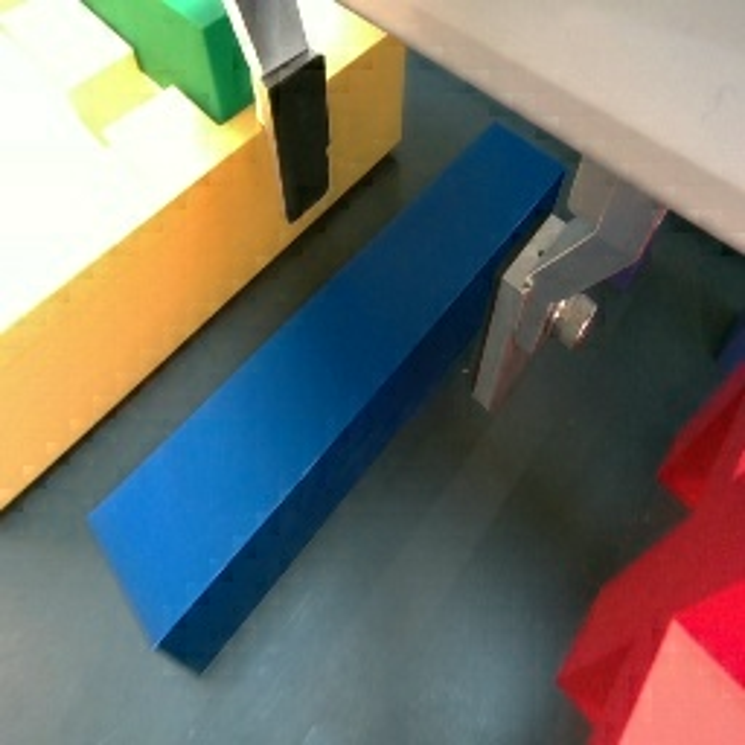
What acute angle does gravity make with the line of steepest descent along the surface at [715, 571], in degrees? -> 0
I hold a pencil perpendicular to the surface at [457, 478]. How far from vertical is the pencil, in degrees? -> 0
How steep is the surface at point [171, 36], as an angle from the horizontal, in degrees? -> 87
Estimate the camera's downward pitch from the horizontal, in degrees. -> 56
